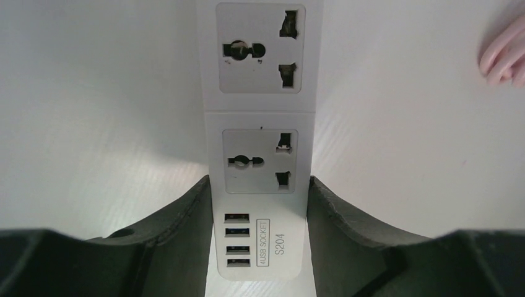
<question>For a person facing the camera, which one is on their left, the pink charger near (502, 63) or the white power strip near (259, 35)?</question>
<answer>the pink charger</answer>
<question>After a quarter turn clockwise, is the white power strip near (259, 35) below or above the pink charger near (502, 63)?</question>
<answer>above</answer>
<question>If a fog effect that thickens with distance were added to this image, which of the white power strip near (259, 35) or the pink charger near (502, 63) would look more washed out?</question>
<answer>the pink charger</answer>
